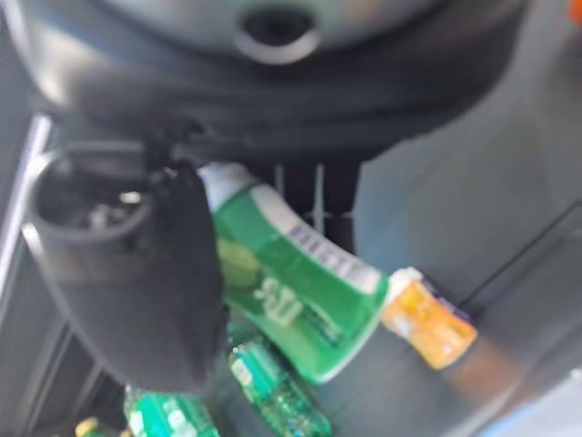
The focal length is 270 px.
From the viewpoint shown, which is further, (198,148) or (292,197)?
(292,197)

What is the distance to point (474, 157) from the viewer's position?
316 millimetres

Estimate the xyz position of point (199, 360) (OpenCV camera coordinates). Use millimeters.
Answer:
(-24, 36, 74)

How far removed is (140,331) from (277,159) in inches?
2.07

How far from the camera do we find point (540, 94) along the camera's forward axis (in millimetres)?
277

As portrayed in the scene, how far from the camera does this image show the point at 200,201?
2.66 inches

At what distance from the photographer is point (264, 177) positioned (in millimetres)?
101

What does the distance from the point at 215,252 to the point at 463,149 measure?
34.9 centimetres

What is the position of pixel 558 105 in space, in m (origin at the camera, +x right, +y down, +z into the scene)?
(0.265, -0.121, 0.268)

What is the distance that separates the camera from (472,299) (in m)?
0.31

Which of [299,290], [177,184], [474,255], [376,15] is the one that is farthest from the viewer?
[474,255]

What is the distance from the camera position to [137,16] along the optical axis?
0.128 ft

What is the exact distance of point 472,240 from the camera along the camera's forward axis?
315 mm

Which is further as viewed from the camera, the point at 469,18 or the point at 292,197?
the point at 292,197

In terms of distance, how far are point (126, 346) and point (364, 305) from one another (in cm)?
6.5

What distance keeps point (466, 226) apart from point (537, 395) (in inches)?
7.66

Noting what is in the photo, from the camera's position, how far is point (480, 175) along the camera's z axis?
31.2 centimetres

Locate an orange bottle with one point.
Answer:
(427, 322)

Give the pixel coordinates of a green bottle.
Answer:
[292,283]
